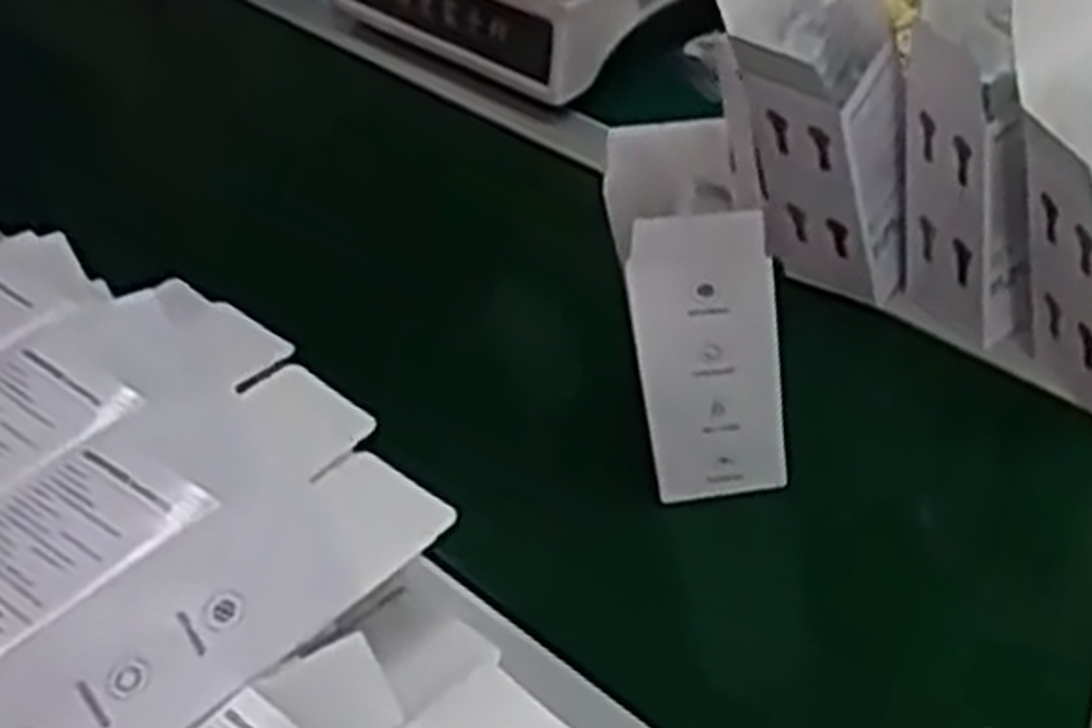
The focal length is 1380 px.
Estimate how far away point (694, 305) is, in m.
0.679
